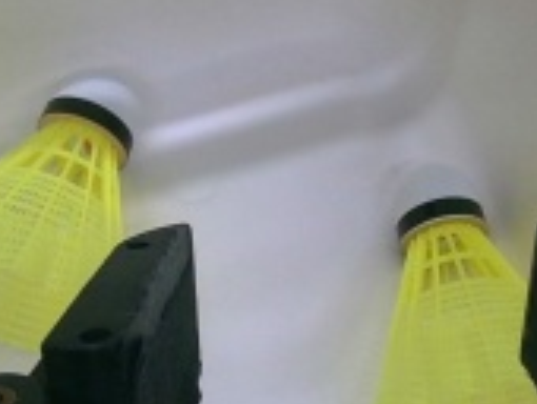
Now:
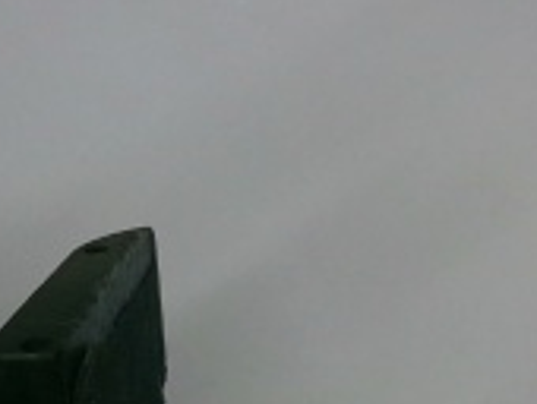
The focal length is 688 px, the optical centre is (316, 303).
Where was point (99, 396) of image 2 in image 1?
on the gripper
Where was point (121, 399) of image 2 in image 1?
on the gripper
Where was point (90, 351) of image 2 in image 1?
on the gripper
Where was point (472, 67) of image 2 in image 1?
out of view
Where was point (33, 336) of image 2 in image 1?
on the gripper
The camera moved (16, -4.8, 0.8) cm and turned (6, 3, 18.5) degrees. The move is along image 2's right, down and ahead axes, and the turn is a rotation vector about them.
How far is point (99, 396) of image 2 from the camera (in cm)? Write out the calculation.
Match in image 1: it moves with the camera, so can't triangulate
Depth ≈ 8.0 cm
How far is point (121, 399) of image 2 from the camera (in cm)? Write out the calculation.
Match in image 1: it moves with the camera, so can't triangulate
Depth ≈ 8.7 cm
